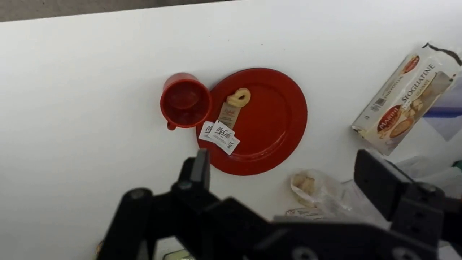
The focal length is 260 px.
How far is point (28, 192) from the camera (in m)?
0.553
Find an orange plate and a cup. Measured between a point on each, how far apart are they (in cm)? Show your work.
Orange plate: pixel (270, 125), depth ≈ 60.5 cm
Cup: pixel (186, 98), depth ≈ 53.7 cm
Difference in the image plane ≈ 18.7 cm
Depth difference = 60.5 - 53.7 = 6.8 cm
Straight-line distance = √(difference in the image plane² + depth difference²) = √(18.7² + 6.8²) = 19.9 cm
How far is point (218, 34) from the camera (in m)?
0.513
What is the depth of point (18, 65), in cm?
46.1
